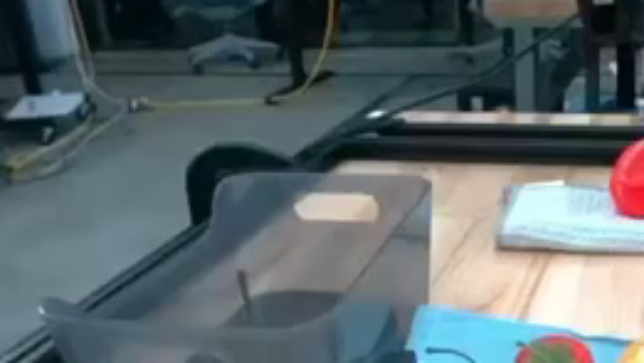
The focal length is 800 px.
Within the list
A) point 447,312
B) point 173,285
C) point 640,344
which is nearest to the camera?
point 640,344

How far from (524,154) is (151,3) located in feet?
14.82

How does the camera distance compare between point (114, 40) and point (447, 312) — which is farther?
point (114, 40)

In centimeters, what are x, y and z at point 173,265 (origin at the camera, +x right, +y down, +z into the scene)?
(-8.3, 5.0, 49.4)

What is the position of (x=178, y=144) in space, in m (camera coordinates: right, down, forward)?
(-0.682, -0.176, 4.259)

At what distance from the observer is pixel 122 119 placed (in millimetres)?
4775

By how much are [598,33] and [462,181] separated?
21.7 centimetres

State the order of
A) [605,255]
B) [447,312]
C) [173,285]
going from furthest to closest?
[605,255] > [173,285] > [447,312]

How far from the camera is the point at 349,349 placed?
363mm

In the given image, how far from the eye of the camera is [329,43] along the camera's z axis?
458.2cm

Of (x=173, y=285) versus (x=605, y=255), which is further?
(x=605, y=255)

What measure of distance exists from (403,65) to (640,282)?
4.10 meters

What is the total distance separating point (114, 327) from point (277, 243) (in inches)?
7.54

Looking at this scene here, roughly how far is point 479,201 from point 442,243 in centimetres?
9.2

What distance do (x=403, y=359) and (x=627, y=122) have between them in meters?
0.77

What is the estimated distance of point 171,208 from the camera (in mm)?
3376

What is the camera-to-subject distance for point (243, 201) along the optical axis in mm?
532

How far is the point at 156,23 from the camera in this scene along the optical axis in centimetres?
503.6

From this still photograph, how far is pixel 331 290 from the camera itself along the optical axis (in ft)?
1.76

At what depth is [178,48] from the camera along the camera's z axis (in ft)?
16.53

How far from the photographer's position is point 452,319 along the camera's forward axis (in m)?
0.43

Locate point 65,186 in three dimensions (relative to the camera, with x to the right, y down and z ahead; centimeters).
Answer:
(-108.8, 3.2, 382.3)

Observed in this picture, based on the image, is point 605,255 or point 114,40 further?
point 114,40
